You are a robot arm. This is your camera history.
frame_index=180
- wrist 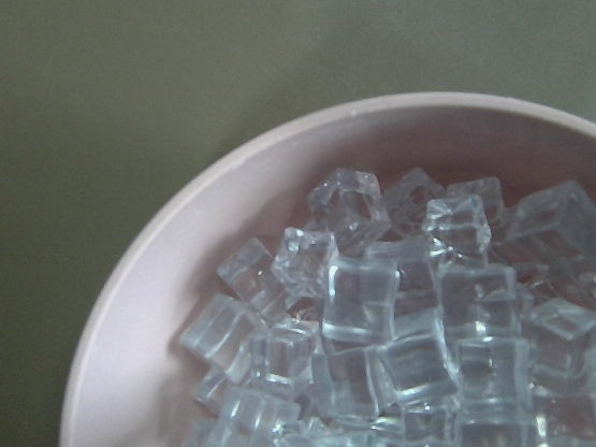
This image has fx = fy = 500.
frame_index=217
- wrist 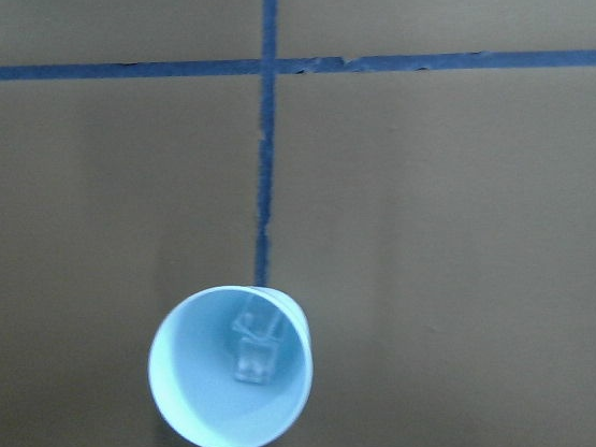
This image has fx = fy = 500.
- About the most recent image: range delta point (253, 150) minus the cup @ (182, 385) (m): 0.058
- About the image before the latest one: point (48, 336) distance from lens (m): 0.238
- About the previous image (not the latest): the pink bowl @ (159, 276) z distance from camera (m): 0.153
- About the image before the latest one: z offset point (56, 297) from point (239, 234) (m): 0.051
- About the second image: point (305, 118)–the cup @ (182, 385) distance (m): 0.173
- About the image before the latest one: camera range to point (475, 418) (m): 0.166
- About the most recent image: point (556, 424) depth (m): 0.293
